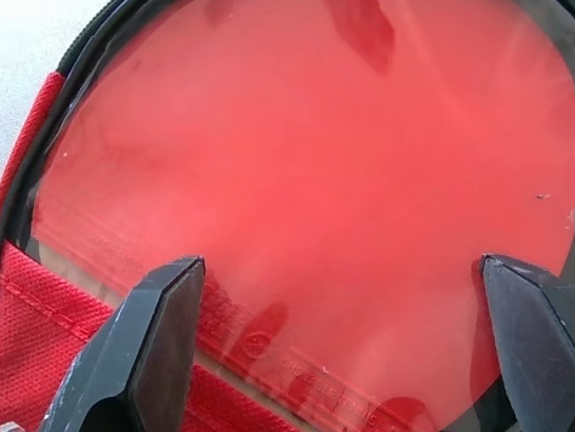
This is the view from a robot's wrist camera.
The point at (473, 350) lies at roughly 122 millimeters from the camera.
The camera sees the point at (536, 376) at a depth of 89 millimeters.
In camera coordinates, the ping-pong paddle at (335, 197) has a depth of 143 millimeters.
The camera is separated from the point at (6, 145) by 166 millimeters.
